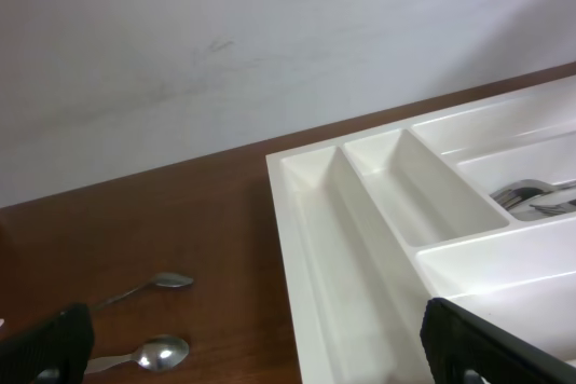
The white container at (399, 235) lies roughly 21.3 cm from the fingertips.
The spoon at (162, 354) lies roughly 22.3 cm from the fingertips.
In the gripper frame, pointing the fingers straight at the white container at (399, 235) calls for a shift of 11.1 cm to the right and 7.9 cm down.
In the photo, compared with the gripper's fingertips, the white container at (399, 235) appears higher.
